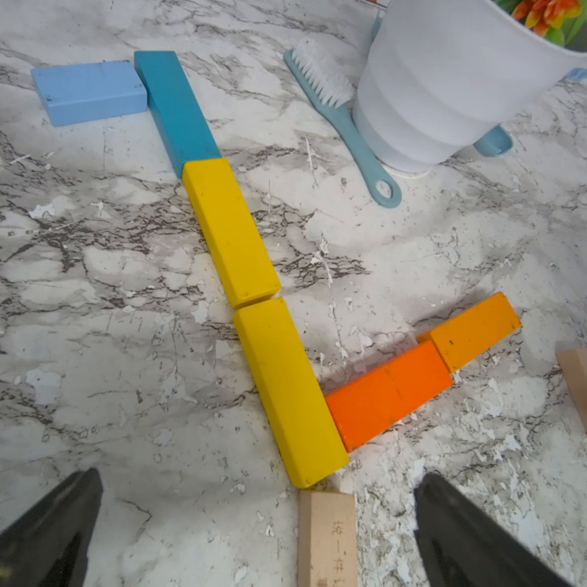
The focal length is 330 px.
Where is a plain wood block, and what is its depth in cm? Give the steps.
Position in the image: (327, 561)
Endpoints: (299, 538), (356, 538)
Size in the image = 356 - 299 = 57 px
True size ≈ 2.7 cm
Distance = focal length × true size / size in the image = 330 × 2.7 / 57 = 15.6 cm
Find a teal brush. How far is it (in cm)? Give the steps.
Position in the image: (314, 68)
Endpoints: (299, 43), (400, 200)
Size in the image = √((400 - 299)² + (200 - 43)²) = 187 px
True size ≈ 15.5 cm
Distance = focal length × true size / size in the image = 330 × 15.5 / 187 = 27.4 cm
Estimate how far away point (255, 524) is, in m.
0.161
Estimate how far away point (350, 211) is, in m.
0.254
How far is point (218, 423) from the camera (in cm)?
17.2
